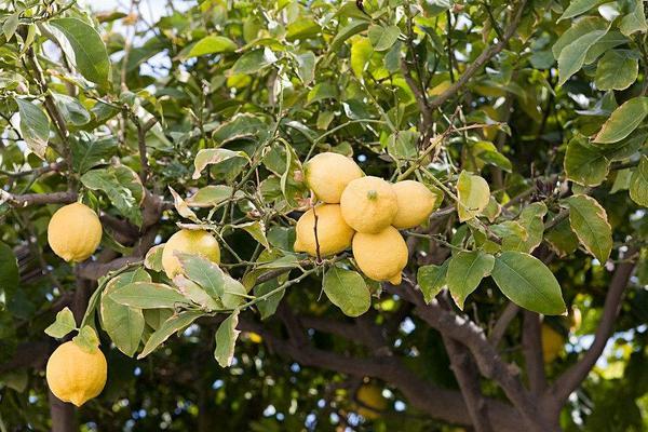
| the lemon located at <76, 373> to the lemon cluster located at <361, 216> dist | 0.4 metres. |
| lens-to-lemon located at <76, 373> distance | 1.6 metres. |
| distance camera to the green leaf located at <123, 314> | 1.6 metres. |
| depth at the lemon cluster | 1.5 metres. |
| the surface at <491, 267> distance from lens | 1.6 metres. |
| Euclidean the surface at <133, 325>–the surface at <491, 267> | 0.4 metres. |
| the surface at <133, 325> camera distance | 1.6 metres. |
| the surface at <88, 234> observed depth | 1.8 metres. |
